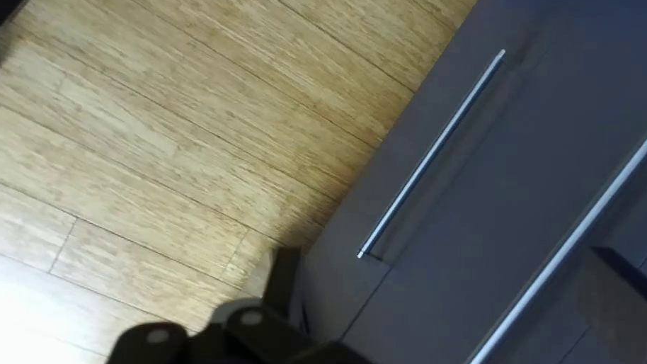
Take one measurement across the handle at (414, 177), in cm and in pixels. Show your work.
Physical size ≈ 33.9 cm
Opposite edges: (358, 258), (504, 49)
Size in pixels = √((504 - 358)² + (258 - 49)²) = 255 px
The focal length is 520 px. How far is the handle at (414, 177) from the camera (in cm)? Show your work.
Distance = focal length · physical size / size in pixels = 520 · 33.9 / 255 = 69.1 cm
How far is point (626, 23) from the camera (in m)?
0.525
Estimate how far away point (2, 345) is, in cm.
107.0
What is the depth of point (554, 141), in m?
0.531
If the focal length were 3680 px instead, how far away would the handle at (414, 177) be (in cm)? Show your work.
Distance = focal length · physical size / size in pixels = 3680 · 33.9 / 255 = 489.2 cm
